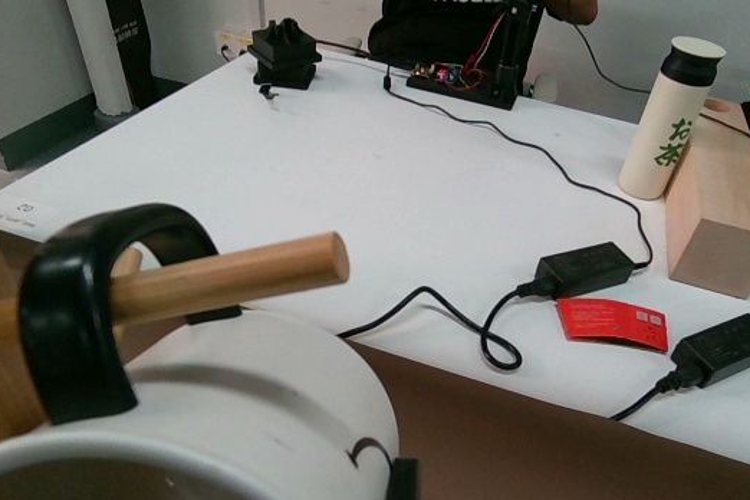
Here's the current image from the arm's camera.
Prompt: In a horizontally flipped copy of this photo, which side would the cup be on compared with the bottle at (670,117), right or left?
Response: right

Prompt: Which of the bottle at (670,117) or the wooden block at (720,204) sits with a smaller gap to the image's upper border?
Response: the bottle

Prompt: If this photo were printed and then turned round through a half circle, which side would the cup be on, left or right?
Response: right

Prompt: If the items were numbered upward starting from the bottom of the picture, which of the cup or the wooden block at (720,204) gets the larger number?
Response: the wooden block

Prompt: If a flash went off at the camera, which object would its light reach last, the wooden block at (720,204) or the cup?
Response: the wooden block

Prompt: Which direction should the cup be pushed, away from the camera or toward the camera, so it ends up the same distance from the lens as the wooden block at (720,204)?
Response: away from the camera

